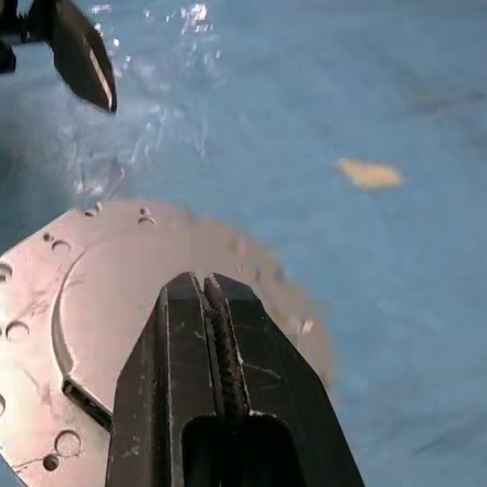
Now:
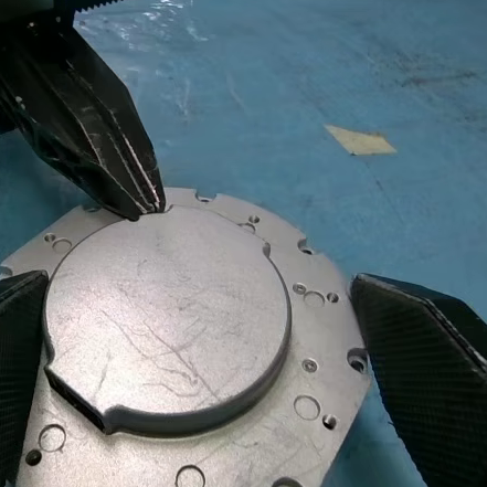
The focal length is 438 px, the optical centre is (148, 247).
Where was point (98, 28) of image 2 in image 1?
[123, 69]
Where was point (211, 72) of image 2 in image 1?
[228, 109]
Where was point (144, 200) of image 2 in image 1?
moved
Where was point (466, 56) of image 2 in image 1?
[483, 76]
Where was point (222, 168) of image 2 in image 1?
[235, 207]
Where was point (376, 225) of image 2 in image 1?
[377, 259]
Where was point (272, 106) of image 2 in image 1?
[284, 141]
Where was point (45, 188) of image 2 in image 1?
hidden
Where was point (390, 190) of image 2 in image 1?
[394, 223]
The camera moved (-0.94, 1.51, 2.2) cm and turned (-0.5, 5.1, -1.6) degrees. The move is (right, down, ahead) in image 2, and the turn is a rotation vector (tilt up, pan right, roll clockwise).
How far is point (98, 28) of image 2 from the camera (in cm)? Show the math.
Match in image 1: (123, 69)
Lens distortion: small
Without the rotation = (123, 69) rotated by (0.5, -5.1, 1.6) degrees = (89, 62)
Parallax in y = 62 - 28 = 34 px
Pixels from centre = 62 - 247 = -185 px
Depth = (focal length × move down - pixels from centre × move ahead) / parallax = (438 × 1.51 - (-185) × 2.2) / 34 = (661.38 - (-407)) / 34 = 1068.38 / 34 = 31.4 cm
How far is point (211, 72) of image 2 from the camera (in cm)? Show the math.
Match in image 1: (228, 109)
Lens distortion: small
Without the rotation = (228, 109) rotated by (0.5, -5.1, 1.6) degrees = (192, 108)
Parallax in y = 108 - 72 = 36 px
Pixels from centre = 108 - 247 = -139 px
Depth = (focal length × move down - pixels from centre × move ahead) / parallax = (438 × 1.51 - (-139) × 2.2) / 36 = (661.38 - (-305.8)) / 36 = 967.18 / 36 = 26.9 cm
